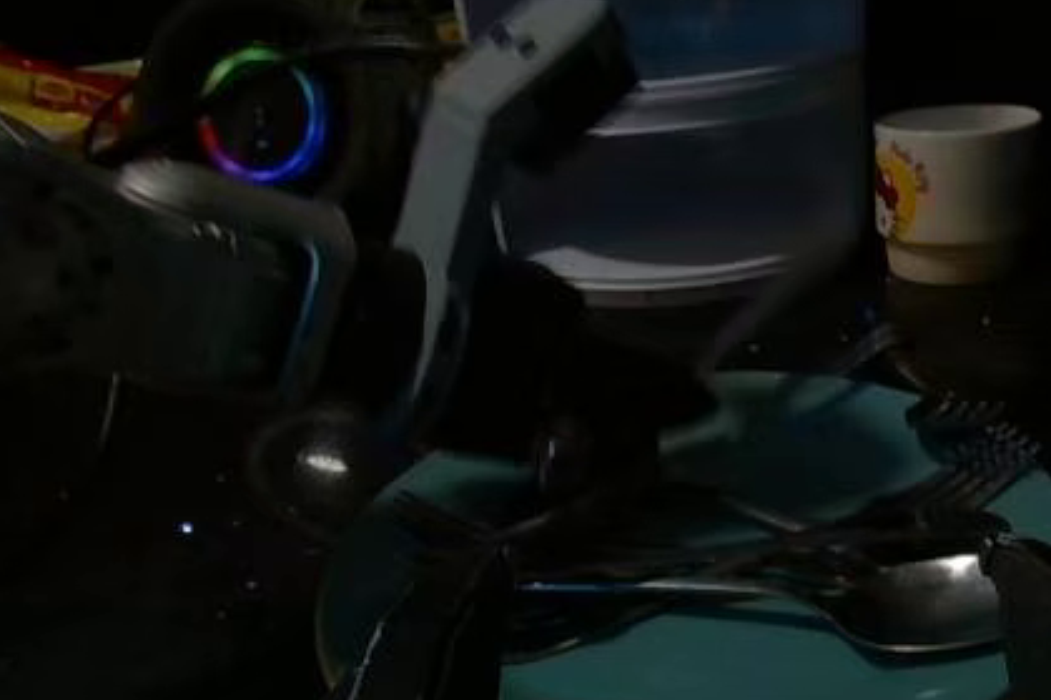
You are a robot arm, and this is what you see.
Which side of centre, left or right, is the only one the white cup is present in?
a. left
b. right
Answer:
b
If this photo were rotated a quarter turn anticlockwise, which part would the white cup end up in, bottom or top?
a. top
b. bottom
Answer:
a
